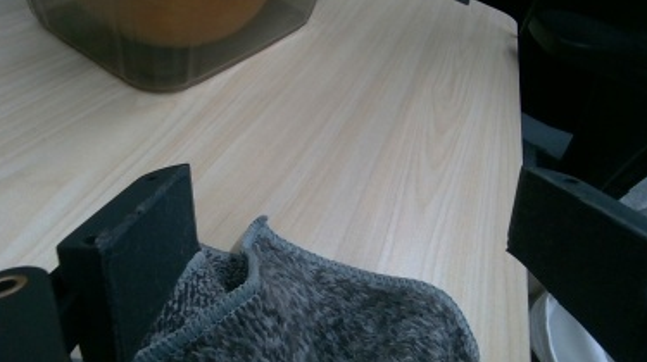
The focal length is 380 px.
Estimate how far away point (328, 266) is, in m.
0.174
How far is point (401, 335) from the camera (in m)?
0.147
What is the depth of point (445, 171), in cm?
25.9
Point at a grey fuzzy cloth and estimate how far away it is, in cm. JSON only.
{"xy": [270, 304], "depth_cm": 12.0}
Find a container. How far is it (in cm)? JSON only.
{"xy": [168, 14], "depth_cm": 19.9}
